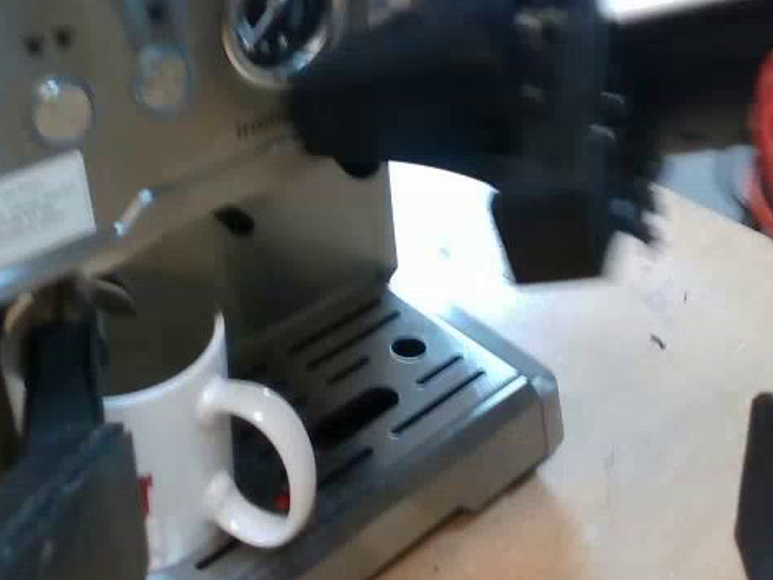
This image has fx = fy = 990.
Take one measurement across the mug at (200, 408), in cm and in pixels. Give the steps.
True size ≈ 11.0 cm
Edge pixels: (160, 275), (241, 540)
Size in the image = √((241 - 160)² + (540 - 275)²) = 277 px
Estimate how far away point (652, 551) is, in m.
0.492
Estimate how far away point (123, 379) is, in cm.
35.3
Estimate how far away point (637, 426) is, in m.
0.559
